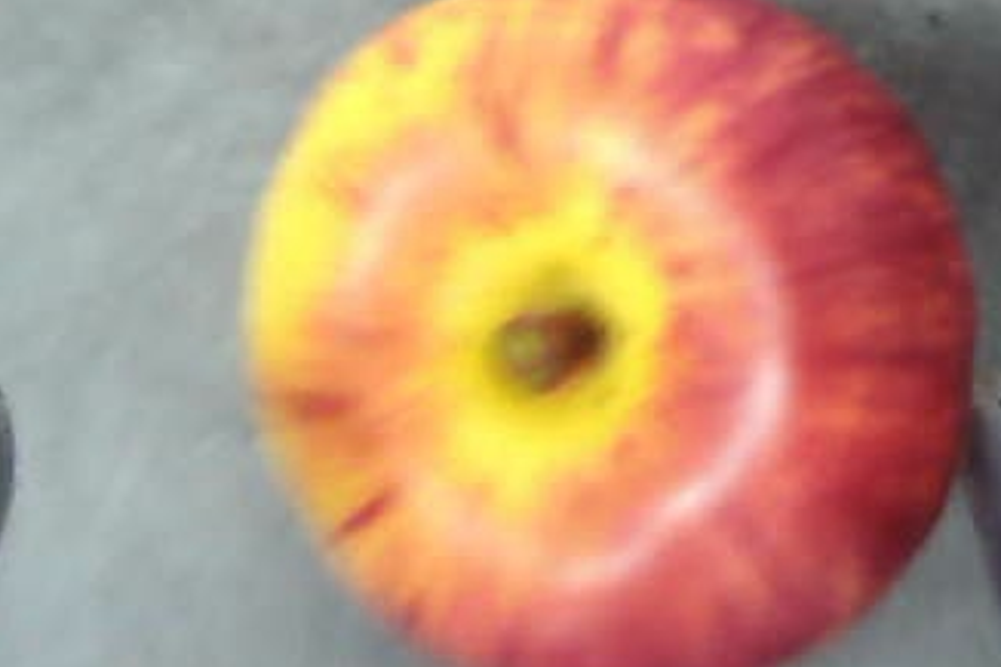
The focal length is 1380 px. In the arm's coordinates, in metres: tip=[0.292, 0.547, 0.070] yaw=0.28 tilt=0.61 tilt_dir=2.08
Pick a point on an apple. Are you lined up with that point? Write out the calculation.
Apple: at (612, 324)
Where the gripper would land if it went straight down: (505, 426)
Gap right in the image ≈ 0.012 m
Gap up in the image ≈ 0.008 m
Image right, in the arm's axes = (cos(yaw), sin(yaw)) = (cos(0.28), sin(0.28)) = (0.961, 0.276)
Image up, in the arm's axes = (-sin(yaw), cos(yaw)) = (-0.276, 0.961)
Move = gap right × image right + gap up × image up = 0.012 × (0.961, 0.276) + 0.008 × (-0.276, 0.961) = (0.009, 0.011) m
Goal = tip + move = (0.292, 0.547) + (0.009, 0.011) = (0.301, 0.558) m
Distance to move = √(0.009² + 0.011²) = 0.014 m
Lined up (within 0.02 m)? 0.014 < 0.02, so yes
